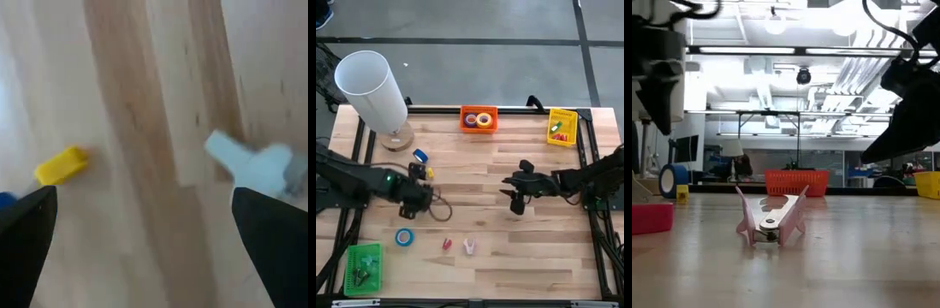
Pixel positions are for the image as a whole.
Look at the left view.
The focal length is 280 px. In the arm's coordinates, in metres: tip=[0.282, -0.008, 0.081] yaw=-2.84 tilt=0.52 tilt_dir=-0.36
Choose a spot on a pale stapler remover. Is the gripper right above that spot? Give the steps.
Pale stapler remover: at (254, 162)
Where the gripper would land: (187, 180)
Offset right in the image: about 0.040 m
Offset up in the image: about 0.016 m
Image right, in the arm's axes = (cos(yaw), sin(yaw)) = (cos(-2.84), sin(-2.84)) = (-0.955, -0.297)
Image up, in the arm's axes = (-sin(yaw), cos(yaw)) = (0.297, -0.955)
Move = offset right * image right + offset up * image up = 0.040 * (-0.955, -0.297) + 0.016 * (0.297, -0.955) = (-0.033, -0.027) m
Target = tip + move = (0.282, -0.008) + (-0.033, -0.027) = (0.249, -0.035) m
Length of the move = sqrt((-0.033)^2 + (-0.027)^2) = 0.043 m
Lined up (within 0.02 m)? 0.043 >= 0.02, so no
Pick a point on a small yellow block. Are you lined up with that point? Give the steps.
Small yellow block: at (60, 165)
Where the gripper would land: (187, 180)
Offset right in the image: about -0.086 m
Offset up in the image: about 0.009 m
Image right, in the arm's axes = (cos(yaw), sin(yaw)) = (cos(-2.84), sin(-2.84)) = (-0.955, -0.297)
Image up, in the arm's axes = (-sin(yaw), cos(yaw)) = (0.297, -0.955)
Move = offset right * image right + offset up * image up = -0.086 * (-0.955, -0.297) + 0.009 * (0.297, -0.955) = (0.085, 0.017) m
Target = tip + move = (0.282, -0.008) + (0.085, 0.017) = (0.367, 0.009) m
Length of the move = sqrt(0.085^2 + 0.017^2) = 0.087 m
Lined up (within 0.02 m)? 0.087 >= 0.02, so no
